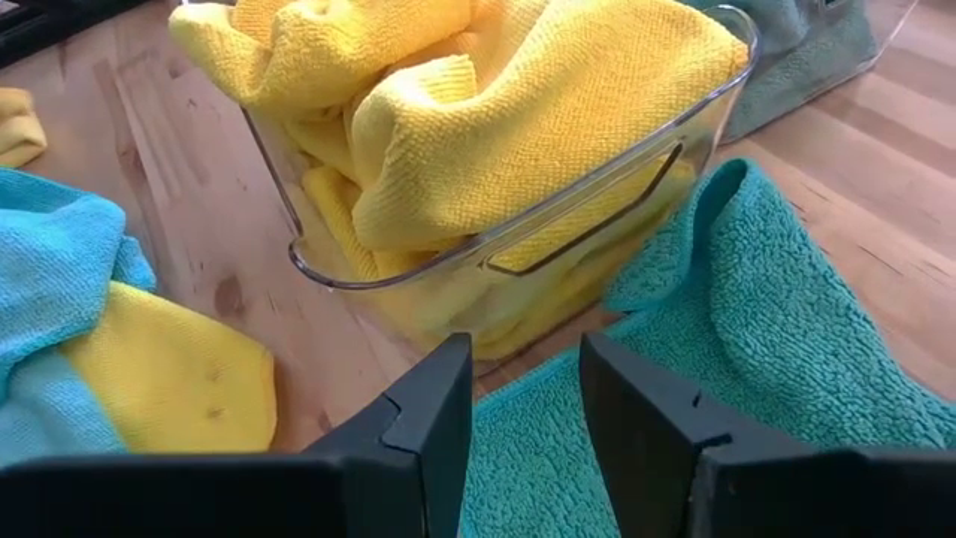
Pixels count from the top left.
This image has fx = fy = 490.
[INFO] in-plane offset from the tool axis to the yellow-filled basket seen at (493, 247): 0.8 centimeters to the left, 1.0 centimeters up
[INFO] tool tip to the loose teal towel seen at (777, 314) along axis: 7.2 centimeters
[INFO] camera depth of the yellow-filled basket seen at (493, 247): 15.2 centimeters
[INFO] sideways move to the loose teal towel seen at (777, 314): 10.0 centimeters to the right
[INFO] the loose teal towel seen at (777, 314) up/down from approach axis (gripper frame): 2.4 centimeters down
